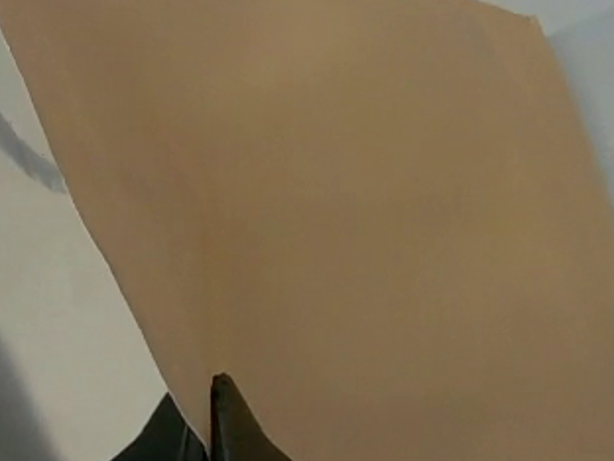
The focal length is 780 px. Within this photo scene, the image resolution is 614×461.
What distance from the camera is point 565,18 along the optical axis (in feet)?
1.182

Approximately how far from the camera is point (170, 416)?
114 mm

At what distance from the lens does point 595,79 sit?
1.163 ft

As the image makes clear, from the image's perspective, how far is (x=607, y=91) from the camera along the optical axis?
353 mm
